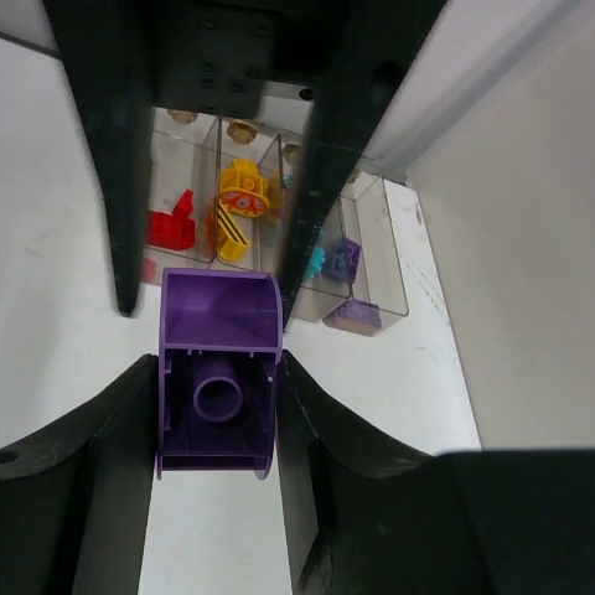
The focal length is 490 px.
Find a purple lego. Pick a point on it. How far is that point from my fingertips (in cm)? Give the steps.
Where the fingertips would meet: at (218, 364), depth ≈ 14.9 cm
Purple lego: at (221, 340), depth ≈ 13.1 cm
Ahead = object depth − fingertip depth = 13.1 − 14.9 = -1.8 cm
Right of the fingertips ≈ 0.1 cm
Down from the fingertips ≈ -0.9 cm
Total distance = √(ahead² + right² + down²) = √((-1.8)² + 0.1² + (-0.9)²) = 2.0 cm
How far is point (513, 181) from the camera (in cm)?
62.2
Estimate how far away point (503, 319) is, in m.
0.59
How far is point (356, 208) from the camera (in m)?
0.70
